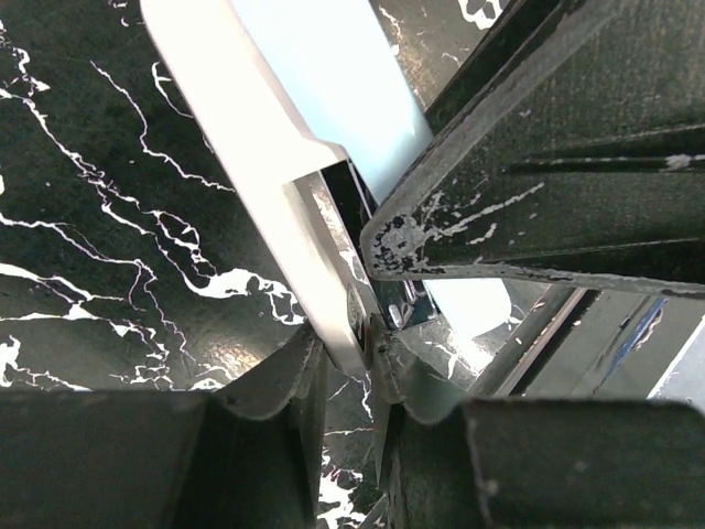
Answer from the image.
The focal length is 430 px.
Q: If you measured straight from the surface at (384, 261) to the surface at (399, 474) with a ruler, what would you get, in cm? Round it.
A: 4 centimetres.
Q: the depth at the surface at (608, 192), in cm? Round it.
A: 7 centimetres.
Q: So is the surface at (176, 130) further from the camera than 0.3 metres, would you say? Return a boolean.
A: False
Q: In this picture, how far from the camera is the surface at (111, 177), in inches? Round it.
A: 8 inches.
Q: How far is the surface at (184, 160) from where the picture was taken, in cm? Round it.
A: 21 centimetres.
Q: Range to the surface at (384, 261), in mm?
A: 92 millimetres.
